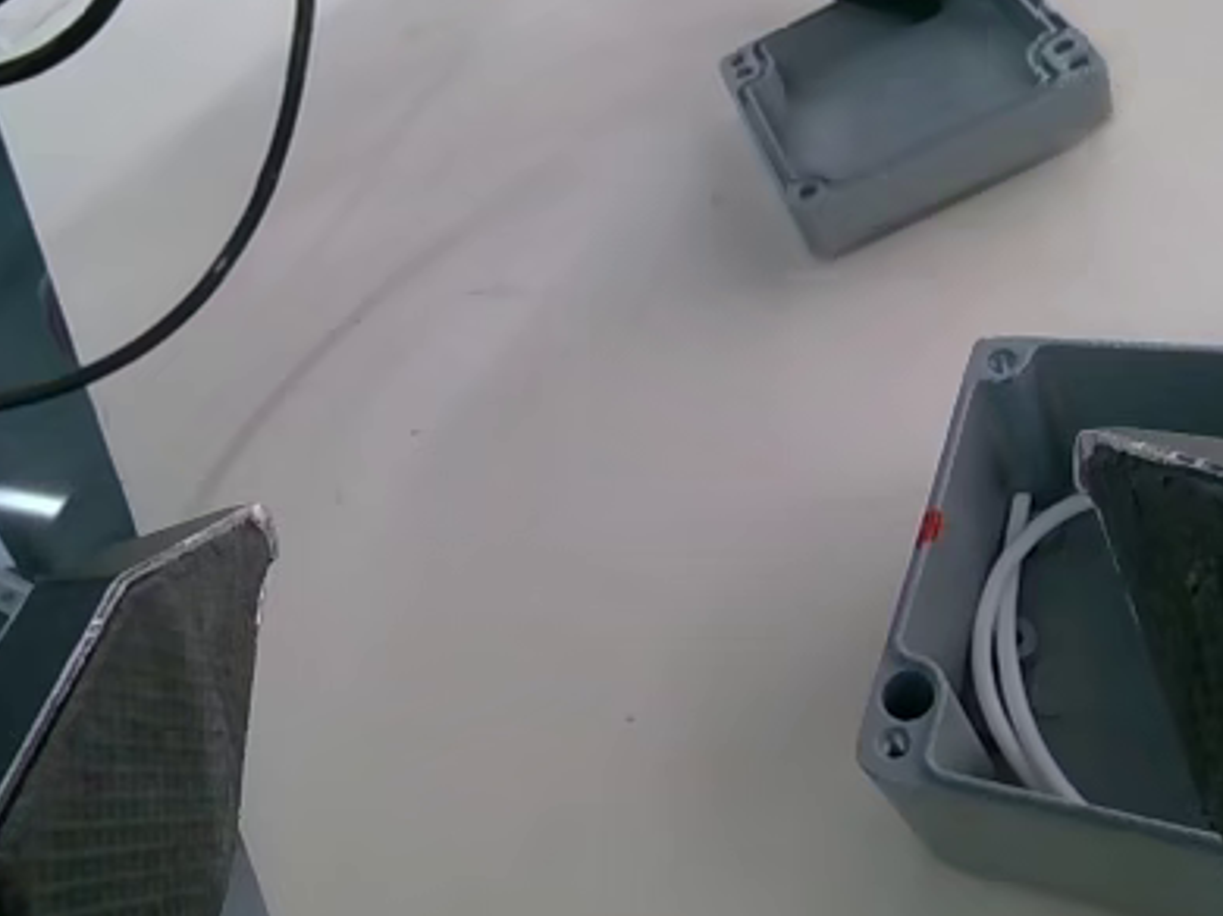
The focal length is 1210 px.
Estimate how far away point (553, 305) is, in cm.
34.2
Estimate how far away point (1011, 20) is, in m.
0.295
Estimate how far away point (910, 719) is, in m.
0.182
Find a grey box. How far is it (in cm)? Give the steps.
Position in the image: (882, 117)
Opposite edges: (769, 165), (1064, 20)
Span in pixels = sqrt((1064 - 769)^2 + (165 - 20)^2) = 329 px
Physical span ≈ 7.6 cm
Depth = focal length * physical span / span in pixels = 1210 * 7.6 / 329 = 28.0 cm
